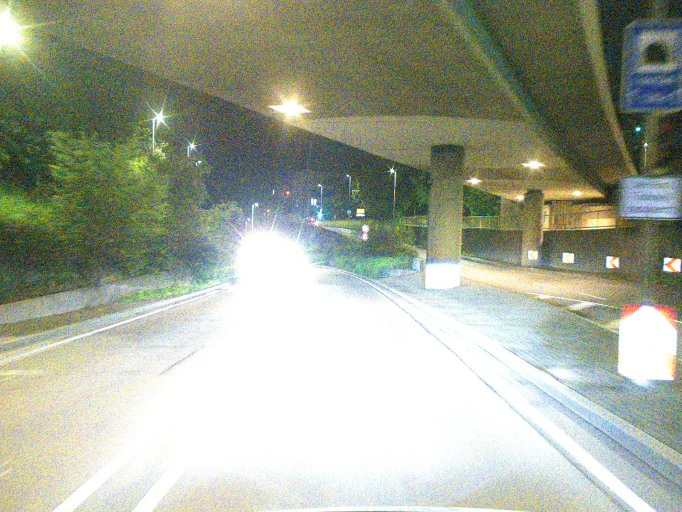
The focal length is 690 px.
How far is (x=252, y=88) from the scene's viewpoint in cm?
1790

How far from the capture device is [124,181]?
18.1 metres

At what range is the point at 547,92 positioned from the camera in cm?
2018

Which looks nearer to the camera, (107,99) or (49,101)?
(49,101)

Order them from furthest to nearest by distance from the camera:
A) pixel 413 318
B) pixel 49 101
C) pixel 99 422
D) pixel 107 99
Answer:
pixel 107 99 → pixel 49 101 → pixel 413 318 → pixel 99 422

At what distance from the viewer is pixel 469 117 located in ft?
66.0

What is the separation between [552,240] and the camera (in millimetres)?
44606

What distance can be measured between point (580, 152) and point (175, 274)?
1920cm

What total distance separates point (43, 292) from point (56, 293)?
26cm

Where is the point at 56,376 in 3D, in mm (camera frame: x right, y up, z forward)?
(-3577, -1439, 8840)

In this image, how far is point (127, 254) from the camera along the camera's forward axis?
2036 cm

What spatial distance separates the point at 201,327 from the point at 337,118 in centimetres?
941

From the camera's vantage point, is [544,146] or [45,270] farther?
[544,146]

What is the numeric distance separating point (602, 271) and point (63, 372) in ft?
109

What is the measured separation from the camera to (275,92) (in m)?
18.2

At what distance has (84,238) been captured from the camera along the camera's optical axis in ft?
59.9

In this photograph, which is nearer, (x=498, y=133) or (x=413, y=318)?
(x=413, y=318)

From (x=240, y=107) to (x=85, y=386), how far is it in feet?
44.7

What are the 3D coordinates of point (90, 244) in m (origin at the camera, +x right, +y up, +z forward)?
(-7.29, 0.32, 20.37)

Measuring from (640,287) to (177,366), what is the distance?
22.3 meters

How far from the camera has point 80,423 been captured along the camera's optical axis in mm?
6399

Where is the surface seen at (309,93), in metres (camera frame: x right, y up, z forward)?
(-0.83, 4.07, 18.08)

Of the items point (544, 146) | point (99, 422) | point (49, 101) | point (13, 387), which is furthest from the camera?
point (49, 101)
